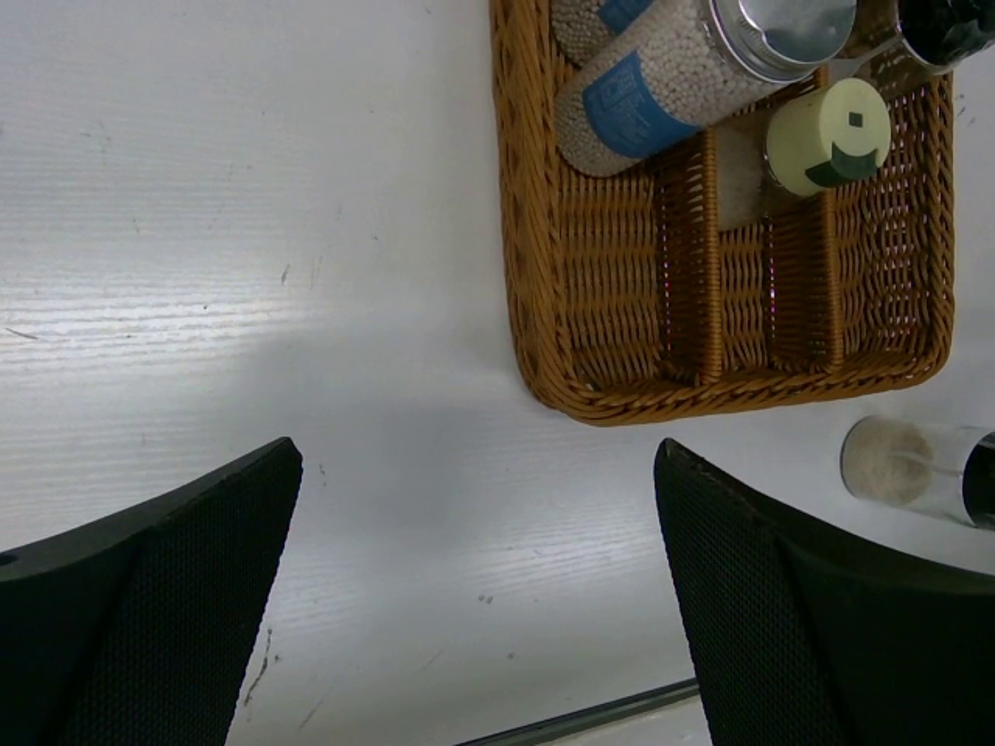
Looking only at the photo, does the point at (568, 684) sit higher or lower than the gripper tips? Lower
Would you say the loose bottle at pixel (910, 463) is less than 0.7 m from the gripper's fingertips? Yes
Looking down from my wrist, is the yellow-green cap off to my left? No
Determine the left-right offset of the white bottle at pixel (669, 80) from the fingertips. Right 0.08 m
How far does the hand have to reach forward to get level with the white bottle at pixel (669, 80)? 0.18 m
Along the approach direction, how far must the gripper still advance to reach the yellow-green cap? 0.18 m
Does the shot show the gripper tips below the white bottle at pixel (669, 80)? Yes
